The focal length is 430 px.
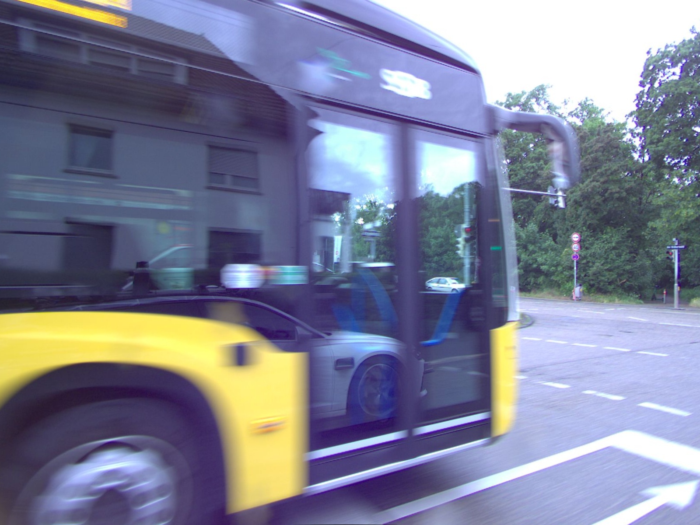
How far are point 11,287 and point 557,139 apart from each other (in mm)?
3263

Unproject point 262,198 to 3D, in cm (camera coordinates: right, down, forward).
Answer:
(-43, -30, 212)

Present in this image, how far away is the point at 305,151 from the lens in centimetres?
443

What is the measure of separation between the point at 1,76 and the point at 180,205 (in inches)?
81.0

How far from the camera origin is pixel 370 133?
2.51 metres

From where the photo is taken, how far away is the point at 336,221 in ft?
16.7

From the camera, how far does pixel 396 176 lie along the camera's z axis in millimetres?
2592

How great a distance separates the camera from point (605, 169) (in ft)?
109

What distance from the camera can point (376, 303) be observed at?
2494 millimetres

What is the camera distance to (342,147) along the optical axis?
171 inches

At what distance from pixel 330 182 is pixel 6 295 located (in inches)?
131

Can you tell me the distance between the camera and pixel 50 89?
1615 mm

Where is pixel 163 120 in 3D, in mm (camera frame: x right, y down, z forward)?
(-819, -596, 1896)

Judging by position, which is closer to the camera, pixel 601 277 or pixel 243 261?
pixel 243 261

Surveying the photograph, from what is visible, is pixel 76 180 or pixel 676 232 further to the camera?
pixel 676 232

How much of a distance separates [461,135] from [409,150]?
60 cm

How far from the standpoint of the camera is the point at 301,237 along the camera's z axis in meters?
4.90

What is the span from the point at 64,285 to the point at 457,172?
90.7 inches

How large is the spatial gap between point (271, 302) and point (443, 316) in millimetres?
1311

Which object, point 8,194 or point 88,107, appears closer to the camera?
point 8,194

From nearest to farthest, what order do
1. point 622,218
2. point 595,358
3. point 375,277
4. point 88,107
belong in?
1. point 88,107
2. point 375,277
3. point 595,358
4. point 622,218

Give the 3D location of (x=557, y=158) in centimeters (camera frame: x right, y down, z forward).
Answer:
(146, -70, 304)

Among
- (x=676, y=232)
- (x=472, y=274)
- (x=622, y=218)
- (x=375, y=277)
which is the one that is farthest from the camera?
(x=622, y=218)
